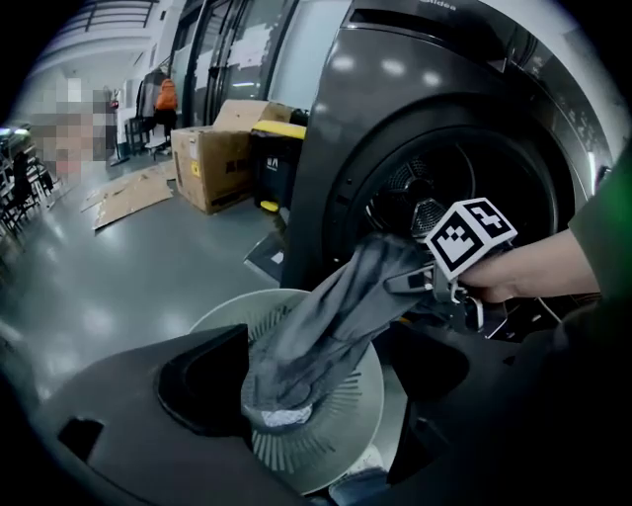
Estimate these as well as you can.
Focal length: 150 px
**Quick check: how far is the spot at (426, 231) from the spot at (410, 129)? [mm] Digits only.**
604

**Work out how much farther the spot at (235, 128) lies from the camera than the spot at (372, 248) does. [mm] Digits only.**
468

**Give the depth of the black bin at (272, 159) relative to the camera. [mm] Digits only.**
720

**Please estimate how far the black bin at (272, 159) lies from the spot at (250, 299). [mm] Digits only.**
767

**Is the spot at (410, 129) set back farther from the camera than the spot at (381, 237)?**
No

